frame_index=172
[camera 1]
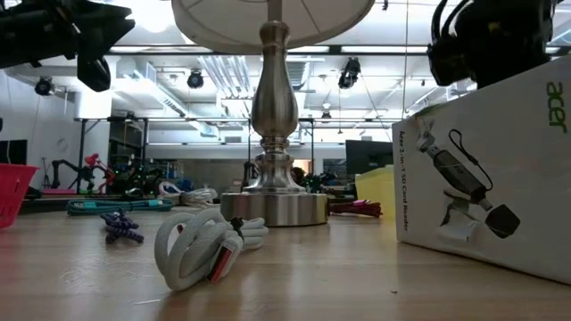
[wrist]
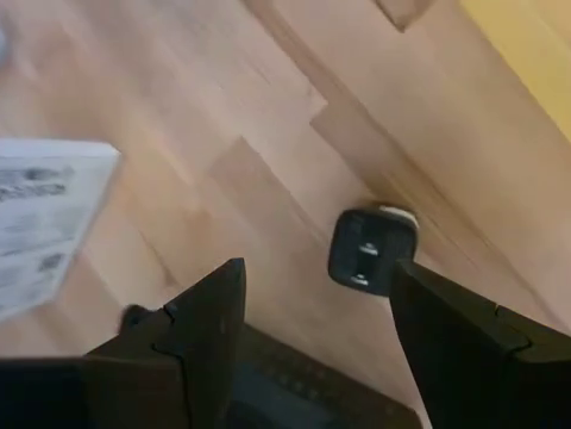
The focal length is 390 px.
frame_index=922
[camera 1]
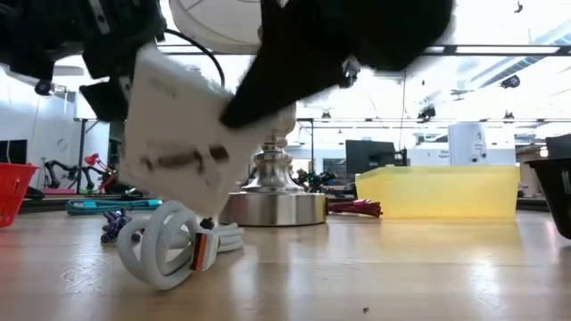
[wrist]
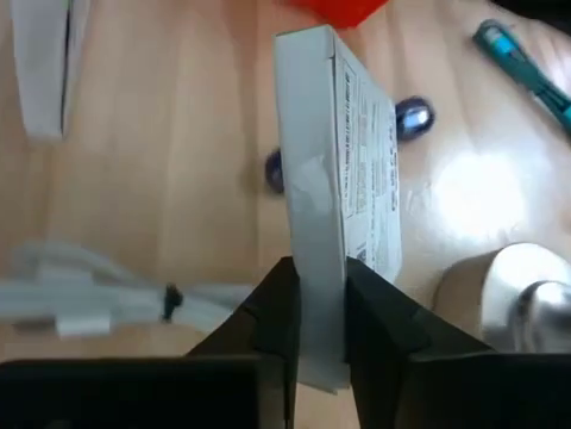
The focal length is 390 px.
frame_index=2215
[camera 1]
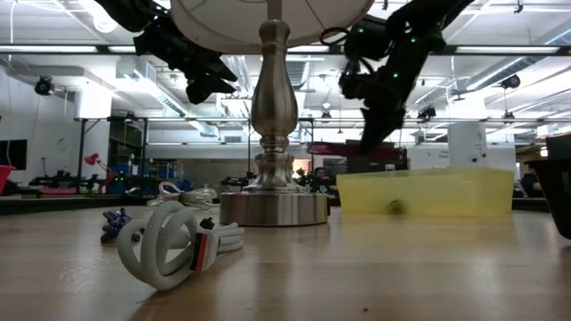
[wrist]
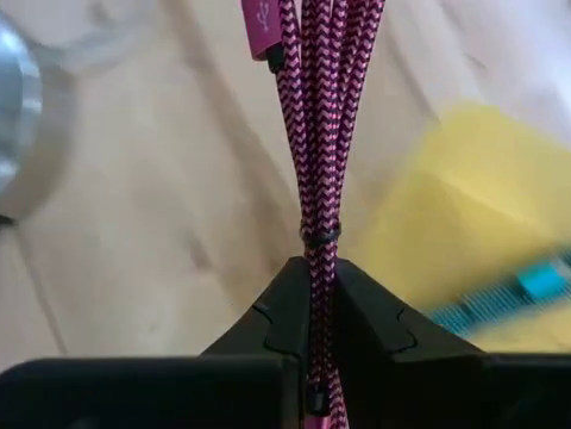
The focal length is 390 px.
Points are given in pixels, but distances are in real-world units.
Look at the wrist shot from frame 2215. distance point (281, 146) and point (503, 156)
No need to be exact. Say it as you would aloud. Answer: Thirteen centimetres.
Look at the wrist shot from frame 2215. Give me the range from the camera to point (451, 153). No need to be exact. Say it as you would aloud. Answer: Twenty-two centimetres.
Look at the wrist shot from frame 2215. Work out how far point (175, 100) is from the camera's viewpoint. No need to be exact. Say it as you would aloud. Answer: Twenty-one centimetres.
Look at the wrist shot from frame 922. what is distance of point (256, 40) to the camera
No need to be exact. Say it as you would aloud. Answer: Twenty-four centimetres.
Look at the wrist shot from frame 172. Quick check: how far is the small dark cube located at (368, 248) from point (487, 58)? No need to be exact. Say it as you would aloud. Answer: Nine centimetres.
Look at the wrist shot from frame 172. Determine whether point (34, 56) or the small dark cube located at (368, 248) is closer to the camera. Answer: The small dark cube located at (368, 248).
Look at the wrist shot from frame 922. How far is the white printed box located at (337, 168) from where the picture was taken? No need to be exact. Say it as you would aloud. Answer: Nine centimetres.
